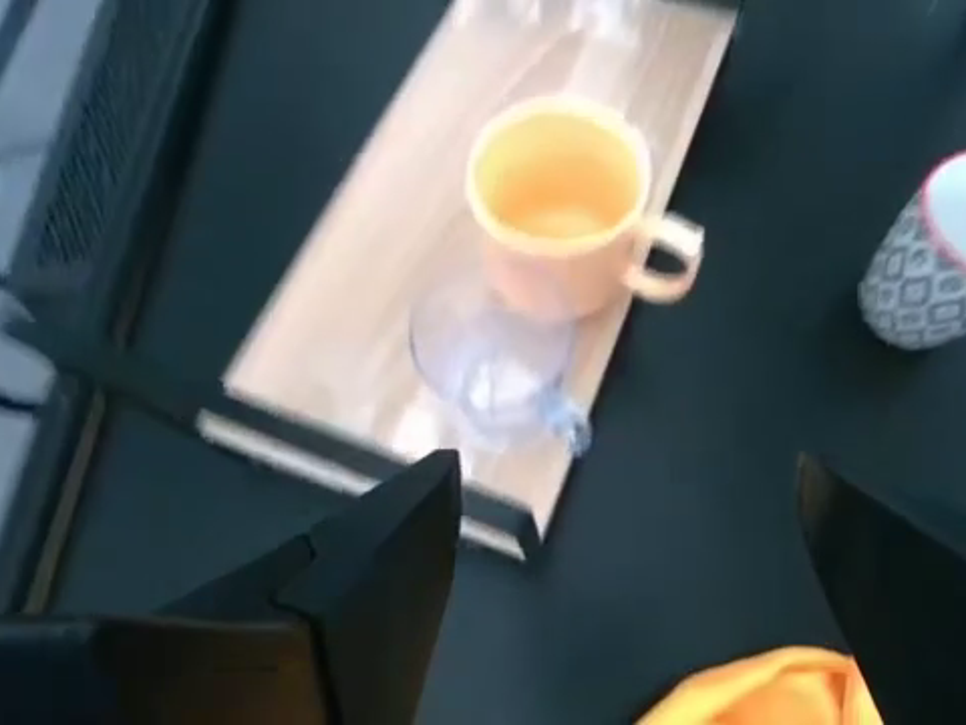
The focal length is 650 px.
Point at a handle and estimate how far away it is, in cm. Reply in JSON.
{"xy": [564, 415], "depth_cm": 35.4}
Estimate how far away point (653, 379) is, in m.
0.41
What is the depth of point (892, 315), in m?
0.40
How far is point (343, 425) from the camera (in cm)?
35.2
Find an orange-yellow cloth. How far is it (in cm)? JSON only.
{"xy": [797, 685], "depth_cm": 33.1}
